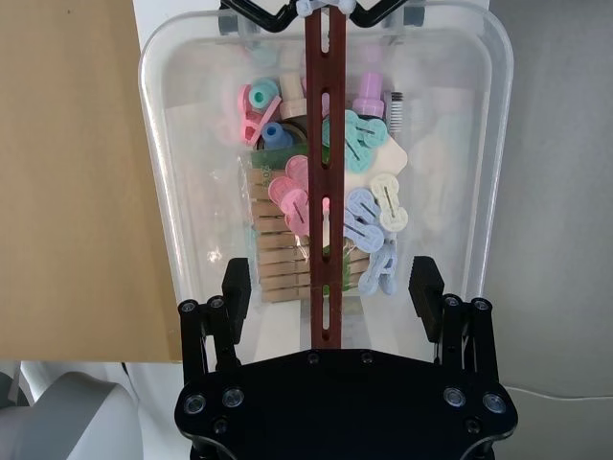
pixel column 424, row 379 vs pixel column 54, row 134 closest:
pixel column 424, row 379
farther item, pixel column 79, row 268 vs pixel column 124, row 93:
pixel column 79, row 268
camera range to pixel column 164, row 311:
47 centimeters
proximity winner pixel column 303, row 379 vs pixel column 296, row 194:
pixel column 303, row 379
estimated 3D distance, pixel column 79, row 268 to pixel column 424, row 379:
45 centimeters
